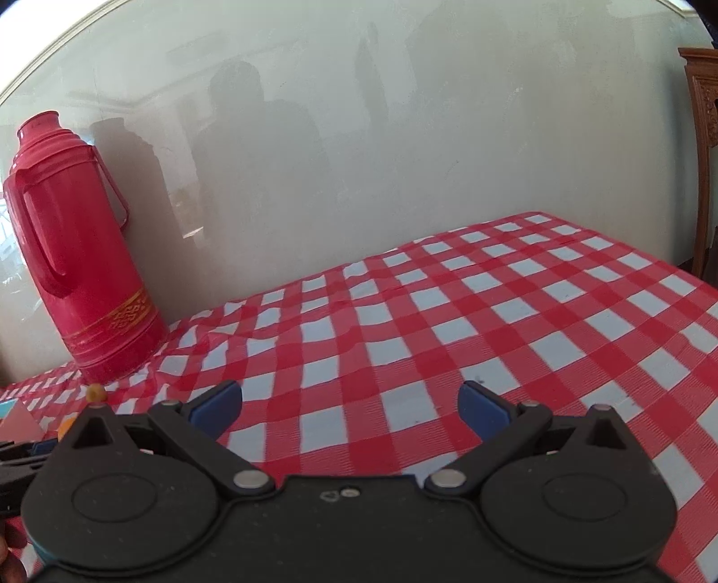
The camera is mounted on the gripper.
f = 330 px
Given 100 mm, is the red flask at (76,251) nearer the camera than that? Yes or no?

no

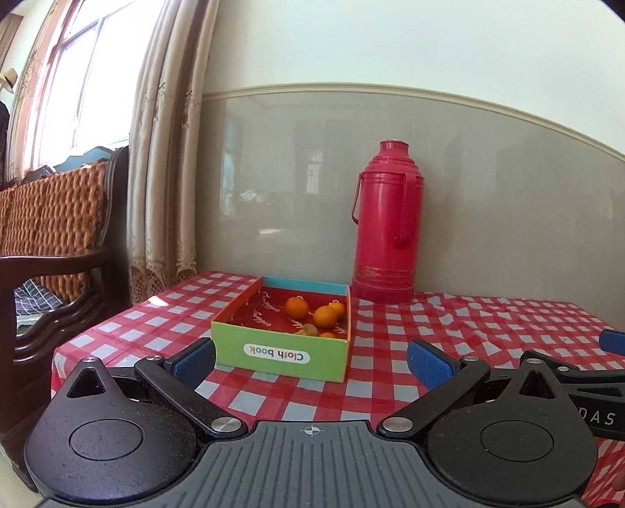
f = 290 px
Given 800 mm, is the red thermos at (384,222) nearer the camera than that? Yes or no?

yes

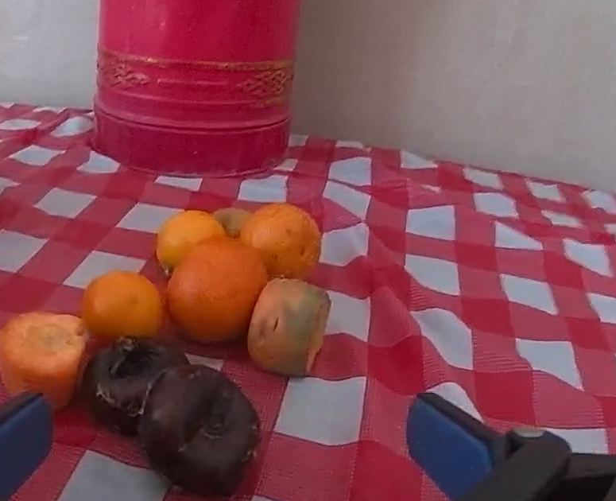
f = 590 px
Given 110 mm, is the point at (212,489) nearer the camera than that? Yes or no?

no

